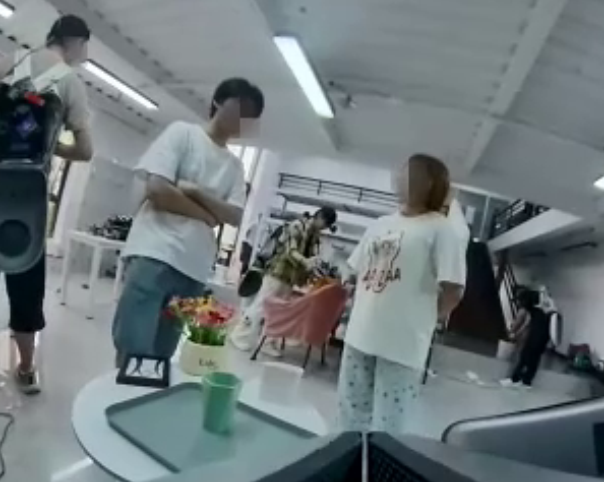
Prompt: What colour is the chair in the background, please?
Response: Pink

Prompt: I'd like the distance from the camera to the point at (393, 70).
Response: approximately 2.59 m

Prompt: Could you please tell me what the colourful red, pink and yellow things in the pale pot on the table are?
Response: A bunch of flowers

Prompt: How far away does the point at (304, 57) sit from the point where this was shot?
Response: approximately 2.30 m

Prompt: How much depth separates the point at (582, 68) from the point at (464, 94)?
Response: approximately 0.97 m

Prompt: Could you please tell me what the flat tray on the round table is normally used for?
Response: It is normally used for carrying or holding items such as food and drinks.

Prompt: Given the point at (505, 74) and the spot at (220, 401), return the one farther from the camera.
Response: the point at (505, 74)

